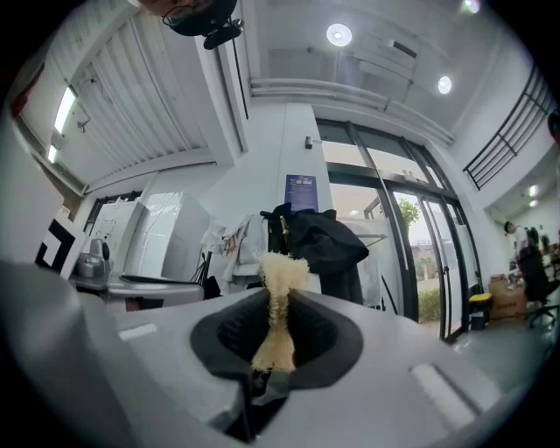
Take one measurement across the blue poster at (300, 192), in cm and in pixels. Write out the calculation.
Real size ≈ 29.9 cm
Endpoints: (286, 192), (317, 194)
Apparent size = √((317 - 286)² + (194 - 192)²) = 31 px
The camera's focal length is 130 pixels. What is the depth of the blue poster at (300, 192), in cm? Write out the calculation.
Distance from the camera = focal length × real size / apparent size = 130 × 29.9 / 31 = 125.4 cm
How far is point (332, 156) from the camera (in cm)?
209.3
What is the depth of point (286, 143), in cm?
159.5
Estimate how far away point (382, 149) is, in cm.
237.1
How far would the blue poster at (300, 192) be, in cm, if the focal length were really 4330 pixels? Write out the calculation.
Distance from the camera = focal length × real size / apparent size = 4330 × 29.9 / 31 = 4176.4 cm
